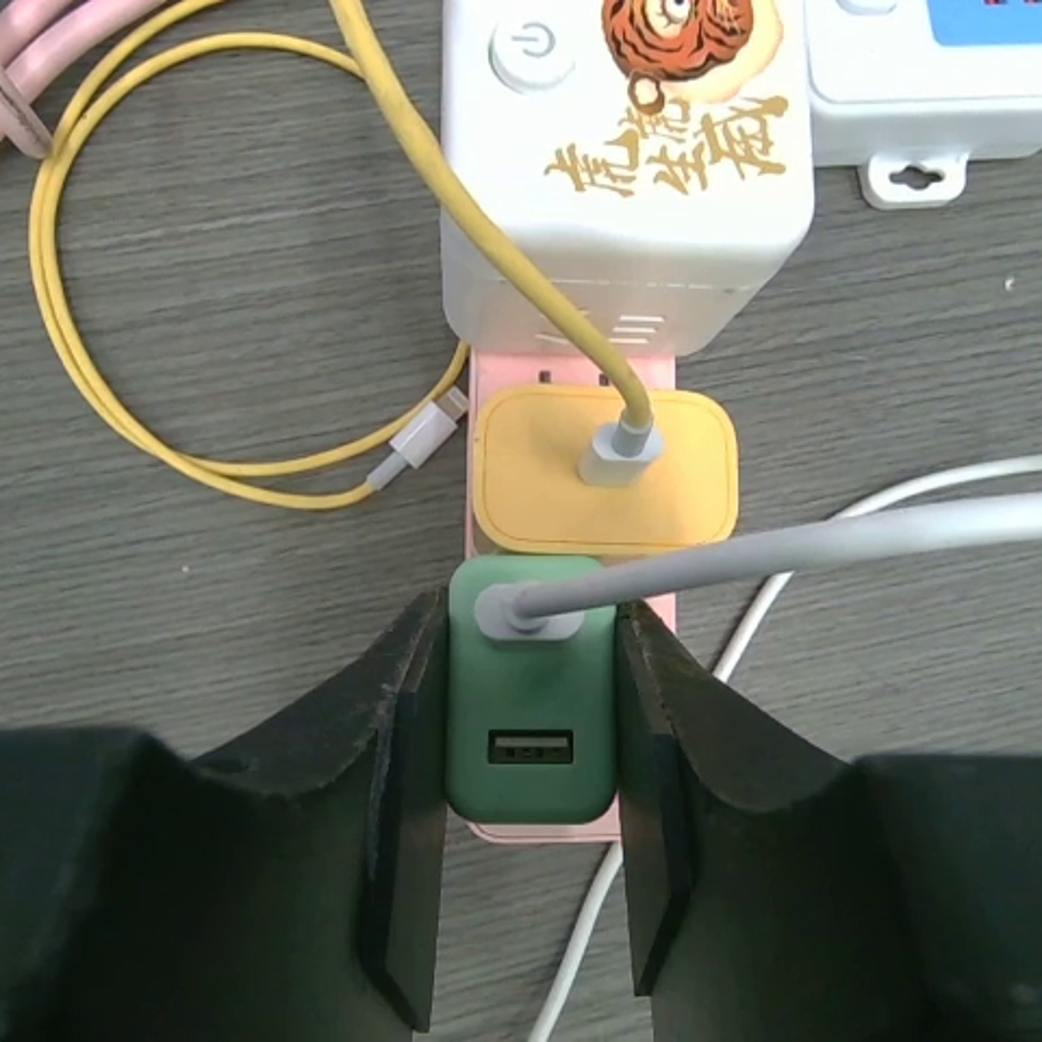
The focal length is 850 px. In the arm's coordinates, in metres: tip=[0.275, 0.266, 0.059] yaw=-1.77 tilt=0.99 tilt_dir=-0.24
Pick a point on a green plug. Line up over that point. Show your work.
Green plug: pixel (532, 721)
Where the gripper would land: (536, 622)
Error right in the picture ≈ -0.002 m
Error up in the picture ≈ -0.014 m
Picture right, in the arm's axes = (cos(yaw), sin(yaw)) = (cos(-1.77), sin(-1.77)) = (-0.198, -0.980)
Picture up, in the arm's axes = (-sin(yaw), cos(yaw)) = (0.980, -0.198)
Move = error right * picture right + error up * picture up = -0.002 * (-0.198, -0.980) + (-0.014) * (0.980, -0.198) = (-0.013, 0.005) m
Target = tip + move = (0.275, 0.266) + (-0.013, 0.005) = (0.262, 0.271) m
Distance to move = sqrt((-0.013)^2 + 0.005^2) = 0.014 m
Already lined up (within 0.02 m)? 0.014 < 0.02, so yes
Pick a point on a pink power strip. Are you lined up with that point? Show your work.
Pink power strip: pixel (493, 370)
Where the gripper would land: (536, 622)
Error right in the picture ≈ -0.009 m
Error up in the picture ≈ 0.052 m
Picture right, in the arm's axes = (cos(yaw), sin(yaw)) = (cos(-1.77), sin(-1.77)) = (-0.198, -0.980)
Picture up, in the arm's axes = (-sin(yaw), cos(yaw)) = (0.980, -0.198)
Move = error right * picture right + error up * picture up = -0.009 * (-0.198, -0.980) + 0.052 * (0.980, -0.198) = (0.053, -0.001) m
Target = tip + move = (0.275, 0.266) + (0.053, -0.001) = (0.328, 0.265) m
Distance to move = sqrt(0.053^2 + (-0.001)^2) = 0.053 m
Lined up (within 0.02 m)? 0.053 >= 0.02, so no
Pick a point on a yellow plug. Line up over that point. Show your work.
Yellow plug: pixel (532, 500)
Where the gripper would land: (536, 622)
Error right in the picture ≈ -0.002 m
Error up in the picture ≈ 0.019 m
Picture right, in the arm's axes = (cos(yaw), sin(yaw)) = (cos(-1.77), sin(-1.77)) = (-0.198, -0.980)
Picture up, in the arm's axes = (-sin(yaw), cos(yaw)) = (0.980, -0.198)
Move = error right * picture right + error up * picture up = -0.002 * (-0.198, -0.980) + 0.019 * (0.980, -0.198) = (0.019, -0.002) m
Target = tip + move = (0.275, 0.266) + (0.019, -0.002) = (0.294, 0.264) m
Distance to move = sqrt(0.019^2 + (-0.002)^2) = 0.019 m
Already lined up (within 0.02 m)? 0.019 < 0.02, so yes
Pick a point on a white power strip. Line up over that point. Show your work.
White power strip: pixel (923, 85)
Where the gripper would land: (536, 622)
Error right in the picture ≈ 0.087 m
Error up in the picture ≈ 0.123 m
Picture right, in the arm's axes = (cos(yaw), sin(yaw)) = (cos(-1.77), sin(-1.77)) = (-0.198, -0.980)
Picture up, in the arm's axes = (-sin(yaw), cos(yaw)) = (0.980, -0.198)
Move = error right * picture right + error up * picture up = 0.087 * (-0.198, -0.980) + 0.123 * (0.980, -0.198) = (0.103, -0.110) m
Target = tip + move = (0.275, 0.266) + (0.103, -0.110) = (0.378, 0.156) m
Distance to move = sqrt(0.103^2 + (-0.110)^2) = 0.151 m
Already lined up (within 0.02 m)? 0.151 >= 0.02, so no
